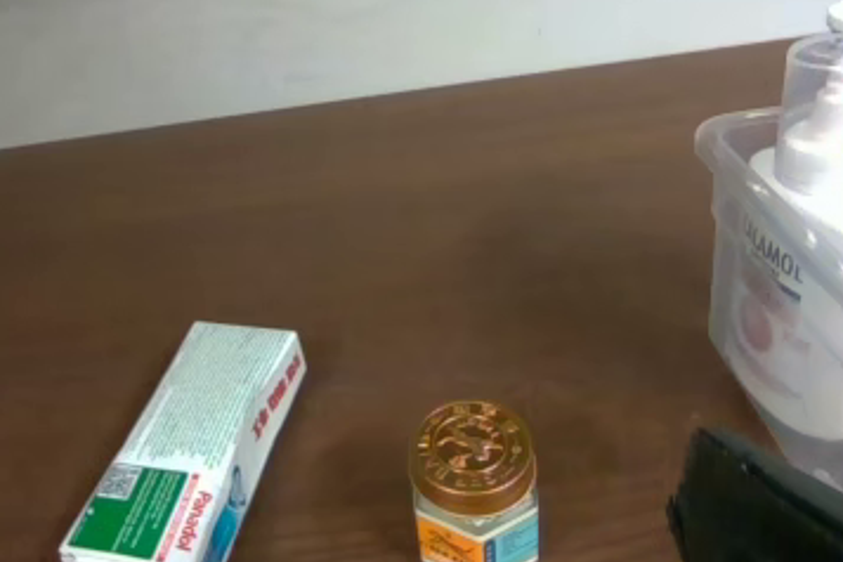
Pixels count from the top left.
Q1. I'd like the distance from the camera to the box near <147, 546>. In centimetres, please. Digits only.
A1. 25.1

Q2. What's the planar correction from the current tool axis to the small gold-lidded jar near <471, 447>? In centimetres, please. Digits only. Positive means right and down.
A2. (4.9, 10.3)

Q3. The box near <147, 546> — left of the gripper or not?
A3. Yes

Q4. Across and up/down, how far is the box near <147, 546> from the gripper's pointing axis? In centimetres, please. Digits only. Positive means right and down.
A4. (-5.5, 14.0)

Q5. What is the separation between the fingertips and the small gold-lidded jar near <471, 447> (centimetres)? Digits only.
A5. 16.0

